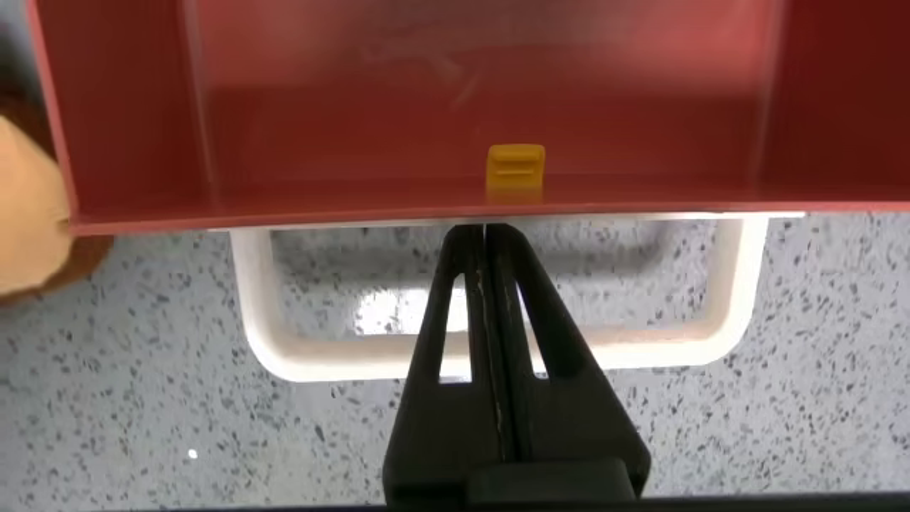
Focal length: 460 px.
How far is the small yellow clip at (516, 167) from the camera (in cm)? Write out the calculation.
Actual size ≈ 1.6 cm
Edge pixels: (486, 167), (543, 167)
Apparent size = 543 - 486 = 57 px
Distance = focal length · actual size / apparent size = 460 · 1.6 / 57 = 12.9 cm
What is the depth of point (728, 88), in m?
0.15
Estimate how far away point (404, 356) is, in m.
0.17
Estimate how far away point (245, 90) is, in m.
0.15
